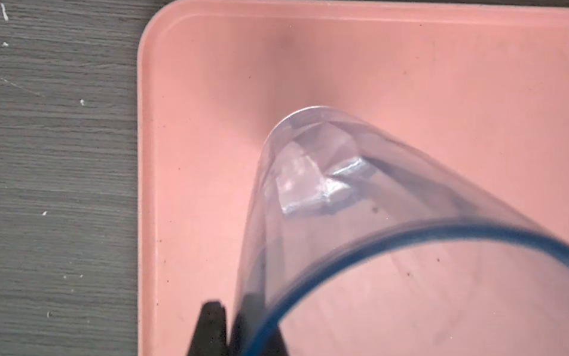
Quick one: how much further out is pixel (500, 195) than pixel (92, 127)?
A) 1.7 in
B) 1.1 in
A

Quick one: how much further out is pixel (544, 182) than pixel (92, 122)?
A) 0.4 in
B) 3.6 in
C) 1.8 in
D) 0.9 in
C

Please tell me the depth of pixel (195, 243) as seen from the camera.
A) 16.2 in
B) 10.4 in
B

Give me the range from the camera to pixel (145, 136).
A) 23.1 in
B) 9.3 in
C) 5.9 in
D) 14.7 in
B

Give me the depth of pixel (430, 26).
A) 6.6 in
B) 9.4 in
B

How far apart are pixel (430, 26) and pixel (195, 243) in real space, point to point?
A) 7.5 in
B) 11.8 in
C) 4.8 in
D) 18.6 in
A

Find the distance between pixel (145, 136) and pixel (92, 127).
A) 1.4 in
B) 3.0 in
A

